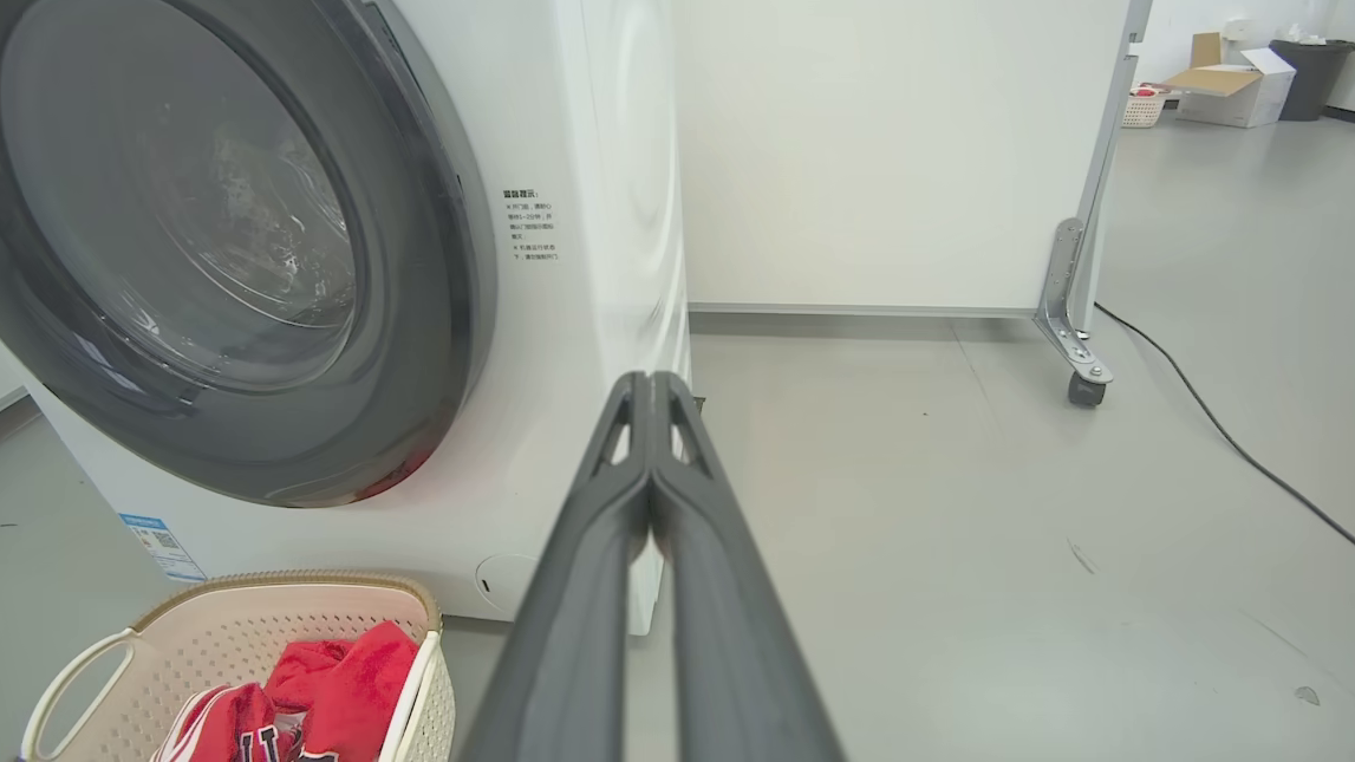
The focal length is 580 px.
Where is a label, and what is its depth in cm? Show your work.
Pixel: (529, 210)
Edge pixels: (525, 189), (535, 261)
Size in pixels = √((535 - 525)² + (261 - 189)²) = 73 px
True size ≈ 4.6 cm
Depth = focal length · true size / size in pixels = 580 · 4.6 / 73 = 36.5 cm
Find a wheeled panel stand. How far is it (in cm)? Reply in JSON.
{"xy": [1092, 373], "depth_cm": 83.8}
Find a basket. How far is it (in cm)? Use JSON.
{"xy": [209, 639], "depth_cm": 55.9}
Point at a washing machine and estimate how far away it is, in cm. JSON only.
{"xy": [293, 108], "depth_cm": 32.6}
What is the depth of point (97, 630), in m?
0.717
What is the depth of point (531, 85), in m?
0.326
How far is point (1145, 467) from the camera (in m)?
0.736
